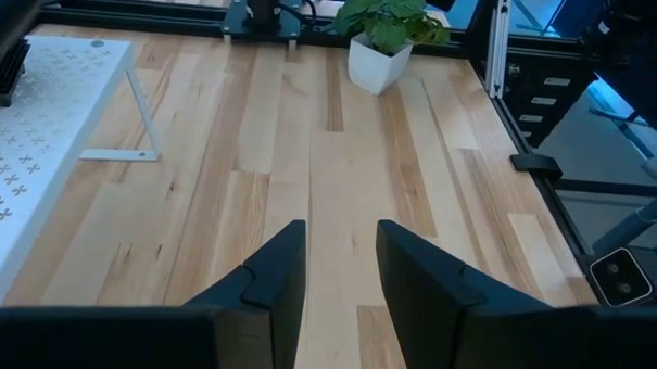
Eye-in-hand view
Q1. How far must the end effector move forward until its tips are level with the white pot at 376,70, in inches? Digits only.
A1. 16.3

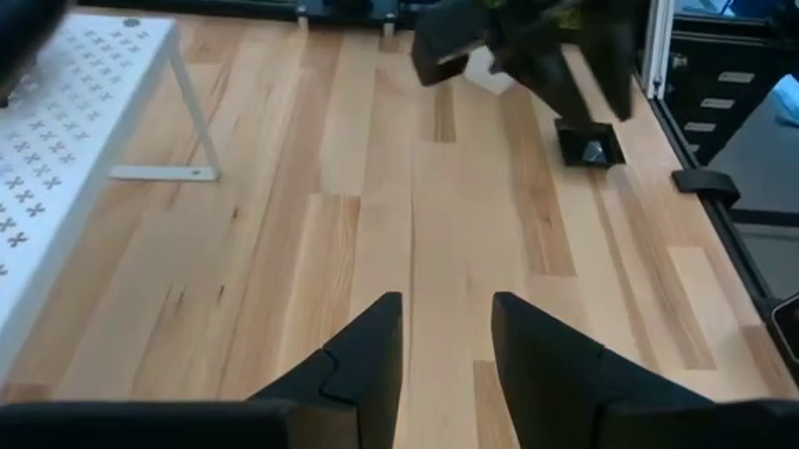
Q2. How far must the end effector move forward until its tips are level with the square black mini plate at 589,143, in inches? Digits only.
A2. 14.0

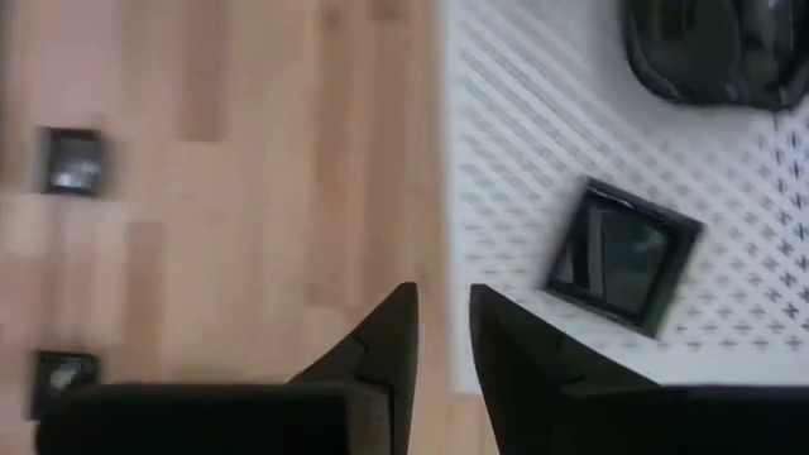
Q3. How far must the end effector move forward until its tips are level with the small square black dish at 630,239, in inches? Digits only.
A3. 4.0

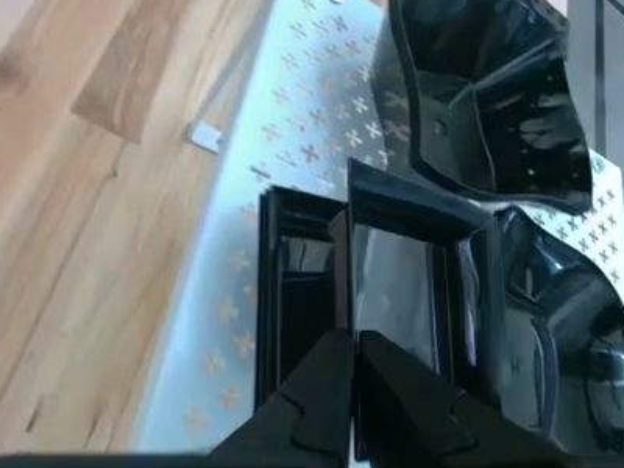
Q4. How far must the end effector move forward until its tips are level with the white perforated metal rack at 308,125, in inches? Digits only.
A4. 3.7

